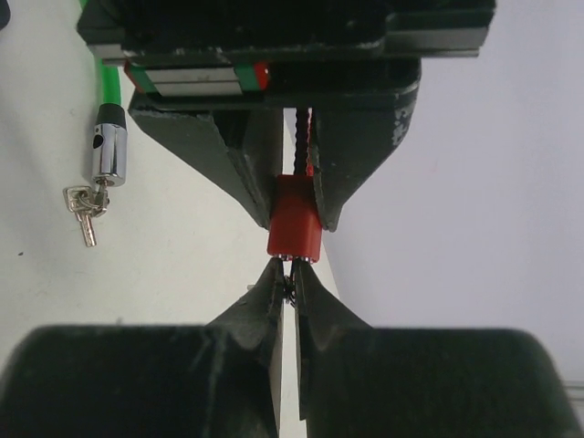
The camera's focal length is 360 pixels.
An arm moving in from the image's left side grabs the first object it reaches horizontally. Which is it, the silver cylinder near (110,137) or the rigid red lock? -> The silver cylinder.
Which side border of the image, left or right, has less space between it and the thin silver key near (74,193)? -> Left.
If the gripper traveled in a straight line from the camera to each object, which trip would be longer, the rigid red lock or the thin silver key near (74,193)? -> The thin silver key.
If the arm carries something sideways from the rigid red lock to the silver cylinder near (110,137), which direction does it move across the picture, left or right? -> Left.
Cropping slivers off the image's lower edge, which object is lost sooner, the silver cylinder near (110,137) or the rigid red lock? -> The rigid red lock.
